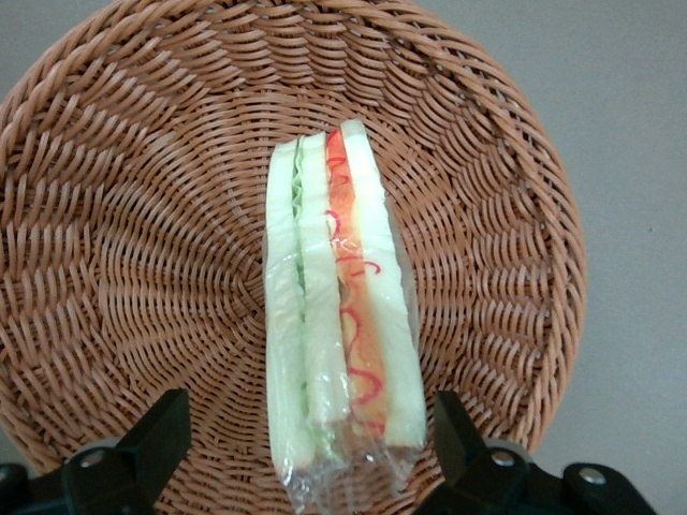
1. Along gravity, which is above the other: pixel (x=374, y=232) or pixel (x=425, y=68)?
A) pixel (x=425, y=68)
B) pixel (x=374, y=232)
B
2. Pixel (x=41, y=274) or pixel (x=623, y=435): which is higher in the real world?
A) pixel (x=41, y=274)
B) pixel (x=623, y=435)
A
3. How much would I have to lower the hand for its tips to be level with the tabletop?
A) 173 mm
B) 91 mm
B
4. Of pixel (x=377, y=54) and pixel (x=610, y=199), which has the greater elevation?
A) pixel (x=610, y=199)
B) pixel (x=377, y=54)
B
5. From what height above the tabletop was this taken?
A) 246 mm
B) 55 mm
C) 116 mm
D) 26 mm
A
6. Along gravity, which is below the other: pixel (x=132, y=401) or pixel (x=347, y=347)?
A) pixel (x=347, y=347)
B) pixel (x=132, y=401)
B
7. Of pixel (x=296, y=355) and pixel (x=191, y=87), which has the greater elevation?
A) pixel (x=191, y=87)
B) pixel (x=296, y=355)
B
